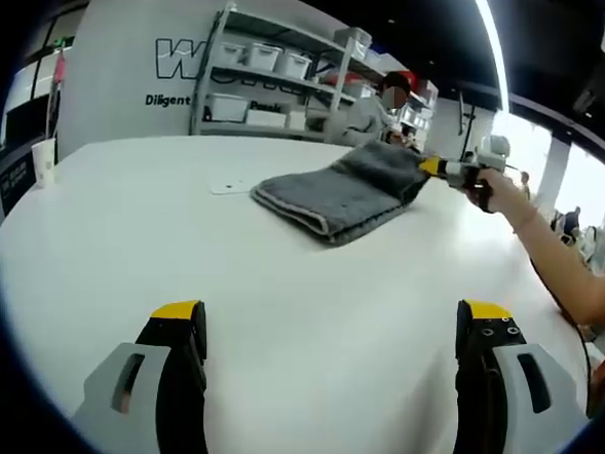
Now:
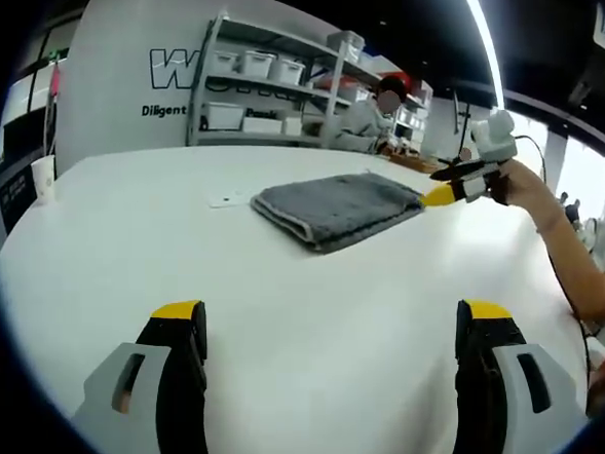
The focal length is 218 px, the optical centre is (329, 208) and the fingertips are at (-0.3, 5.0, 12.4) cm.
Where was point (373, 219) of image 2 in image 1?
[381, 210]
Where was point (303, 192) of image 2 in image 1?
[309, 182]
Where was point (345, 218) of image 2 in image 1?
[357, 210]
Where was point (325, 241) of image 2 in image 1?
[339, 233]
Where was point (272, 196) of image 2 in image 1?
[277, 187]
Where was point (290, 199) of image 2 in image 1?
[296, 190]
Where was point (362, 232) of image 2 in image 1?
[370, 223]
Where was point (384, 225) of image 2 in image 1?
[388, 216]
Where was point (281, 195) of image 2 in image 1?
[287, 186]
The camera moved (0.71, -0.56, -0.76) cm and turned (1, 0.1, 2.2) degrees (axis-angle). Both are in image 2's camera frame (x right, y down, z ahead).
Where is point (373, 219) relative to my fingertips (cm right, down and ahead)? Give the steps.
Same point in image 1: (381, 210)
Lens distortion: small
Corrected for the turn = (381, 210) rotated by (-1, -0.1, -2.2) degrees = (381, 212)
Disparity in x = 381 - 373 = 8 px, too small to triangulate
Estimated depth ≈ 30.6 cm
Right of the camera = (x - centre x) * depth / focal length = (373 - 329) * 30.6 / 218 = 6.2 cm
Down from the camera = (y - centre y) * depth / focal length = (219 - 208) * 30.6 / 218 = 1.5 cm
From the fingertips = (right, down, depth) - fingertips = (6.2, 1.5, 30.6) - (-0.3, 5.0, 12.4) = (6.5, -3.5, 18.2) cm
Between the fingers? no
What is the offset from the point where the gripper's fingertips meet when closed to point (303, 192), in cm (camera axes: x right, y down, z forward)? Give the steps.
Same point in image 1: (309, 182)
Lens distortion: small
Corrected for the turn = (309, 182) rotated by (-1, -0.1, -2.2) degrees = (308, 187)
Disparity in x = 308 - 303 = 5 px, too small to triangulate
Estimated depth ≈ 33.2 cm
Right of the camera = (x - centre x) * depth / focal length = (303 - 329) * 33.2 / 218 = -4.0 cm
Down from the camera = (y - centre y) * depth / focal length = (192 - 208) * 33.2 / 218 = -2.4 cm
From the fingertips = (right, down, depth) - fingertips = (-4.0, -2.4, 33.2) - (-0.3, 5.0, 12.4) = (-3.7, -7.4, 20.8) cm
Between the fingers? no
